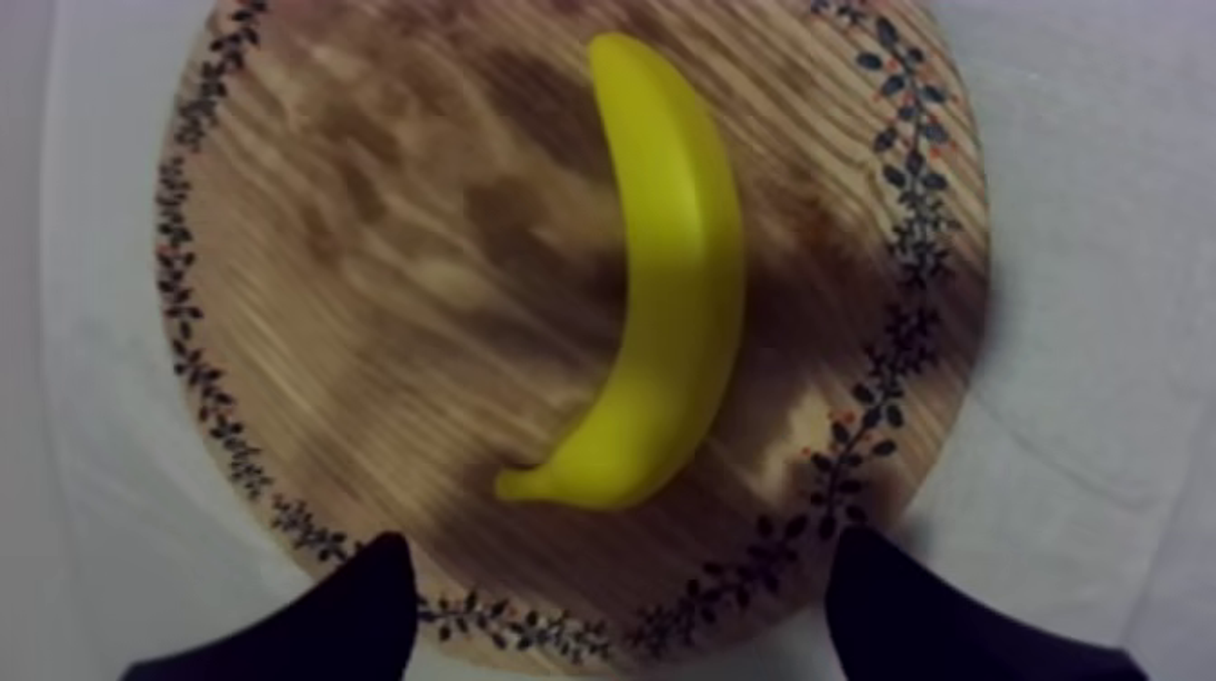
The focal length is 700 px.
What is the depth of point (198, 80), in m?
0.24
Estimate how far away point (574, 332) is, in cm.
23.1
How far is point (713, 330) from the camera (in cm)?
18.3
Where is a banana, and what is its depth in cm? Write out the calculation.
Location: (630, 442)
Edge pixels: (596, 508), (688, 84)
Span in pixels = √((688 - 596)² + (508 - 84)²) = 434 px
True span ≈ 13.1 cm
Depth = focal length × true span / span in pixels = 700 × 13.1 / 434 = 21.1 cm
